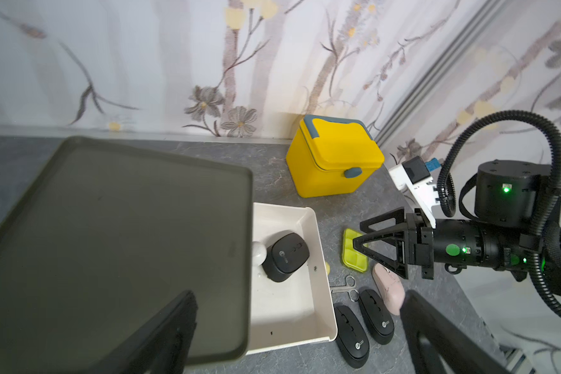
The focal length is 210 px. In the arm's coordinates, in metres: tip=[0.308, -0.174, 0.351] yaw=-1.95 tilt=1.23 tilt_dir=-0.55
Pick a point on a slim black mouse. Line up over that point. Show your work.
Slim black mouse: at (352, 340)
Going straight down, the gripper lands at: (229, 341)
Offset right in the picture ≈ 0.264 m
Offset up in the picture ≈ 0.031 m
Picture right, in the arm's axes = (cos(yaw), sin(yaw)) = (cos(-1.95), sin(-1.95)) = (-0.370, -0.929)
Picture up, in the arm's axes = (-sin(yaw), cos(yaw)) = (0.929, -0.370)
Move = offset right × picture right + offset up × picture up = 0.264 × (-0.370, -0.929) + 0.031 × (0.929, -0.370) = (-0.069, -0.257) m
Target = tip + move = (0.308, -0.174) + (-0.069, -0.257) = (0.239, -0.431) m
Distance to move = √((-0.069)² + (-0.257)²) = 0.266 m
Lined up already (within 0.02 m)? 0.266 ≥ 0.02, so no
